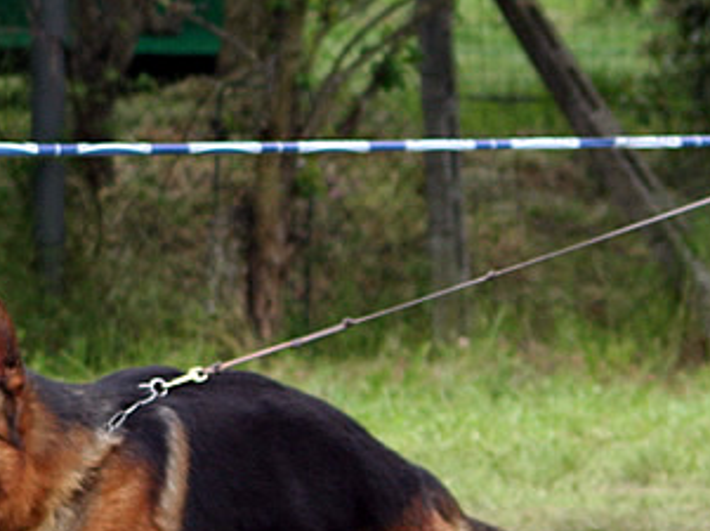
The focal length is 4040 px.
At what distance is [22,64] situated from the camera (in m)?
19.0

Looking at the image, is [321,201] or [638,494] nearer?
[638,494]

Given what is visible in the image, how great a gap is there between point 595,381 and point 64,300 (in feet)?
8.36

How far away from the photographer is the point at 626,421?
1736 cm

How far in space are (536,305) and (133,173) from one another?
7.48 ft

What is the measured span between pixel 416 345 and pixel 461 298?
0.47m

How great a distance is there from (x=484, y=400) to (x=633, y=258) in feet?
9.13

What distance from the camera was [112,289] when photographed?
1915cm

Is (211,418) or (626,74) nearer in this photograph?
(211,418)

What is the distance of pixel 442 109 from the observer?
20.3m

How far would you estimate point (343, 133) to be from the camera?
789 inches

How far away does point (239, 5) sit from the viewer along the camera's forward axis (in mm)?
19637

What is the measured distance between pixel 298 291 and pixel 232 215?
54cm

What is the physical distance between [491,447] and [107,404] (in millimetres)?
7102

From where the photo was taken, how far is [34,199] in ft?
62.2

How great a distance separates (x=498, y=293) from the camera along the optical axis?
2061 cm

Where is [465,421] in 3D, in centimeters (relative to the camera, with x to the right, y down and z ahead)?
(47, 66, 1721)

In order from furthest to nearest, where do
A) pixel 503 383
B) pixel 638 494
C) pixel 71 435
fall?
pixel 503 383 > pixel 638 494 > pixel 71 435

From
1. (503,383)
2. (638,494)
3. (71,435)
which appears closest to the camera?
(71,435)

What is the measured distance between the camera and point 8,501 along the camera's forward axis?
8739 millimetres

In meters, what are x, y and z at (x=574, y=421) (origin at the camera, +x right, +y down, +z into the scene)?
(0.95, 0.67, 17.43)

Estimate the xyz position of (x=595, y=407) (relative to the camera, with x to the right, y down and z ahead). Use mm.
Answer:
(1076, 633, 18047)

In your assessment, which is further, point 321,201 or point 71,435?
point 321,201
